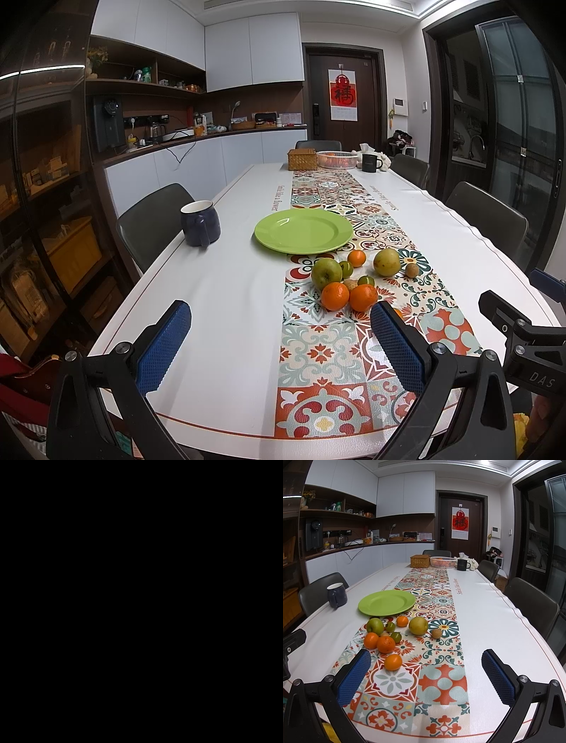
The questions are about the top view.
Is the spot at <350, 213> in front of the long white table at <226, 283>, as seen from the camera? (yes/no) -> No
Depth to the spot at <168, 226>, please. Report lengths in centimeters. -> 57.2
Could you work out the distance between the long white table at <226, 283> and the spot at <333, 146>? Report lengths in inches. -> 59.4
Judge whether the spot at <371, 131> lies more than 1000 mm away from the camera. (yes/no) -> Yes
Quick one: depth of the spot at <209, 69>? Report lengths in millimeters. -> 1670
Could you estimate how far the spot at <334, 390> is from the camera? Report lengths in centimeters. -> 19.0
